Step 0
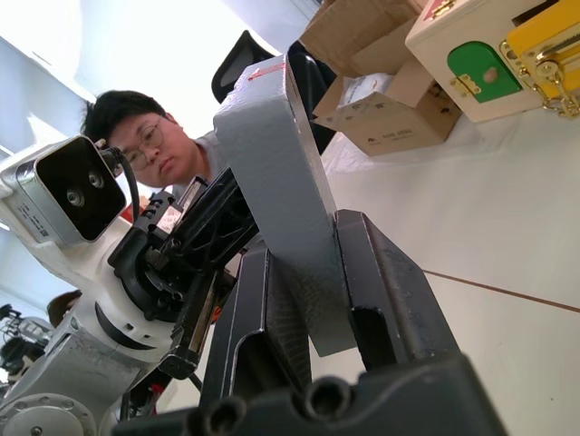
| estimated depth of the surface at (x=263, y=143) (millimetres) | 74 |
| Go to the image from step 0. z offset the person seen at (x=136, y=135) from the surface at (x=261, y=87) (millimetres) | 724 |
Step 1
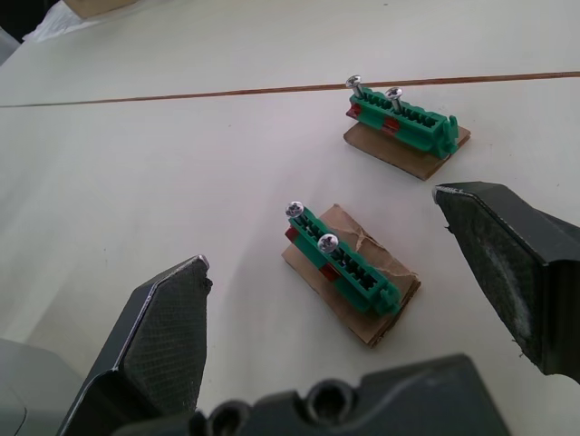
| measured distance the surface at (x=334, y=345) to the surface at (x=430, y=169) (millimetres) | 77 |
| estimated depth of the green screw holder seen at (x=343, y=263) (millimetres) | 116 |
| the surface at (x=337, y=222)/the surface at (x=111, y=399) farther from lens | surface at (x=337, y=222) |
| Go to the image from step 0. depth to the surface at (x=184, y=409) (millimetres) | 60 |
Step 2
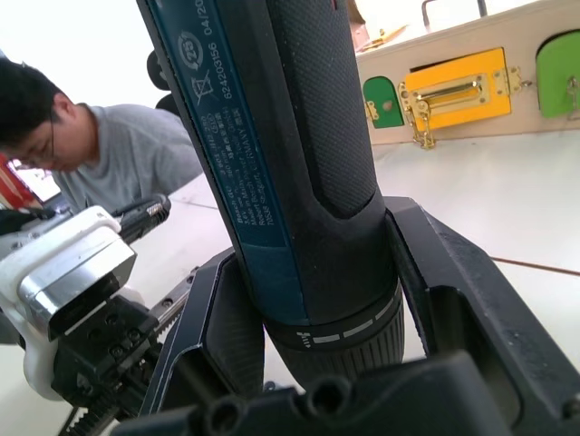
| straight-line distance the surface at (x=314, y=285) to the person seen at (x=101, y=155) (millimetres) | 940 |
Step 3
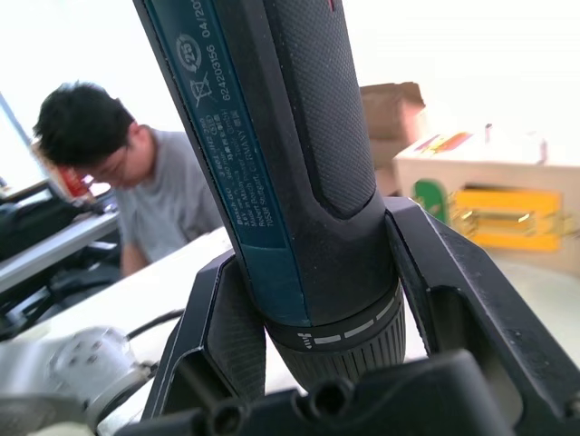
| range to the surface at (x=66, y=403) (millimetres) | 252 |
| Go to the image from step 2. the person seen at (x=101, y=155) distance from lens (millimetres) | 865 |
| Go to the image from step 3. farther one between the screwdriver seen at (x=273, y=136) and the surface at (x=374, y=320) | surface at (x=374, y=320) |
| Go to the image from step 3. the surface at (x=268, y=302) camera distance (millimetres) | 77 |
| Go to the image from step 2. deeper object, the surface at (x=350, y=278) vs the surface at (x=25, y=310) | surface at (x=25, y=310) |
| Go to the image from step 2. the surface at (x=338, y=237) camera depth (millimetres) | 67 |
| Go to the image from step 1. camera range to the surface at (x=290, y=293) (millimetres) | 139 |
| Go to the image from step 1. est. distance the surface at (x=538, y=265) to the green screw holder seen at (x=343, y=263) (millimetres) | 62 |
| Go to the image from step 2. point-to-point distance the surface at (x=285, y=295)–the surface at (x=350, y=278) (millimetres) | 14 |
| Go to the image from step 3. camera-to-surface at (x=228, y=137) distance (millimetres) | 60 |
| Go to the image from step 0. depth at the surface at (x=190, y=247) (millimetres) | 162 |
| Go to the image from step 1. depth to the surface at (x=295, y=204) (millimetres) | 128 |
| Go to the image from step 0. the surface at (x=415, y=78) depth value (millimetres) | 444 |
